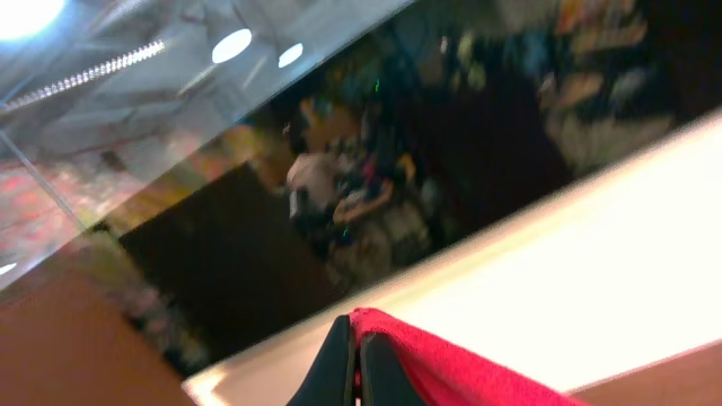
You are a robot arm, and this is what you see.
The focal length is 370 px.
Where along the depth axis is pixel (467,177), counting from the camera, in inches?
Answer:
About 27.5 in
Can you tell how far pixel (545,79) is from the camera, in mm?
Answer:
About 634 mm
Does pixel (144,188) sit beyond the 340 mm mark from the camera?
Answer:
Yes
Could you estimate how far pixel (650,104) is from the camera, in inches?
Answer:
About 24.5 in
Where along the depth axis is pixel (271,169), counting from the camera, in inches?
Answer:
About 29.5 in
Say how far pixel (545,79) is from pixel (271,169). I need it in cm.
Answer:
About 53.8 cm
